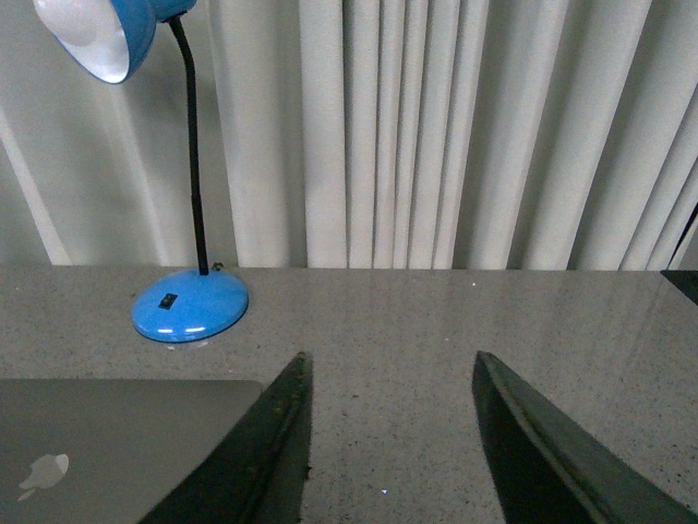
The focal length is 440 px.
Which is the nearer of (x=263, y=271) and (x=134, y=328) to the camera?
(x=134, y=328)

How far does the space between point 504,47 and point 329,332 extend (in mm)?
393

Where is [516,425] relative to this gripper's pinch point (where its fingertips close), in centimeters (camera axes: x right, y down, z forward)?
(2.3, 0.7, -2.1)

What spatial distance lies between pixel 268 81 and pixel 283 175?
12.1 centimetres

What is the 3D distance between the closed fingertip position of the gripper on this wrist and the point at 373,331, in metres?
0.417

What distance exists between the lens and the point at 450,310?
550 millimetres

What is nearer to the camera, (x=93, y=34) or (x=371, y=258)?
(x=93, y=34)

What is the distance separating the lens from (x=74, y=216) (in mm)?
612

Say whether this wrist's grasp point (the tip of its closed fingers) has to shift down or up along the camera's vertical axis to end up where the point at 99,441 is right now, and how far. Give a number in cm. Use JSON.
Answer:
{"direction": "down", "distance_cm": 12.7}

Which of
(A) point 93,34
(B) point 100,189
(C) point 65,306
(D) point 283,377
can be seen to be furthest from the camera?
(B) point 100,189

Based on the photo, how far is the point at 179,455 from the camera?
1.174 feet

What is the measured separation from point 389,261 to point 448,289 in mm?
96

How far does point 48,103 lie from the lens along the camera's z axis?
52.9 cm

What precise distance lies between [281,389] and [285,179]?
0.534 meters

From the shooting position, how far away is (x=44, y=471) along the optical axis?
1.128 ft

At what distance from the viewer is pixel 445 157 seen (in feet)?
1.798

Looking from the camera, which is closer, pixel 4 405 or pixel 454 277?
pixel 4 405

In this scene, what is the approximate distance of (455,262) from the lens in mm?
664

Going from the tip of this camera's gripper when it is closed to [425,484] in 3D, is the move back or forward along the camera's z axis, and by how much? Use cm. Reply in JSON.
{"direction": "forward", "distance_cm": 24.6}

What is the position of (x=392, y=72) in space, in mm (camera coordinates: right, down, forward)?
(47, -218, 484)

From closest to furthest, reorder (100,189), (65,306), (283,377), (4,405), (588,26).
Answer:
(283,377) < (4,405) < (588,26) < (65,306) < (100,189)

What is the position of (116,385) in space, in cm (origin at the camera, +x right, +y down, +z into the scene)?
(-23.1, 11.7, 42.6)

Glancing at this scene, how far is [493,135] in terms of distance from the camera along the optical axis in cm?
56.1

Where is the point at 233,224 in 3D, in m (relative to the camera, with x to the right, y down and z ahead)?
(-0.167, -0.062, 0.627)

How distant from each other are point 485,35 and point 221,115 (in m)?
0.328

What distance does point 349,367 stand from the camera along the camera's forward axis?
461 mm

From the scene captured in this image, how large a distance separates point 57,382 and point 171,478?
182mm
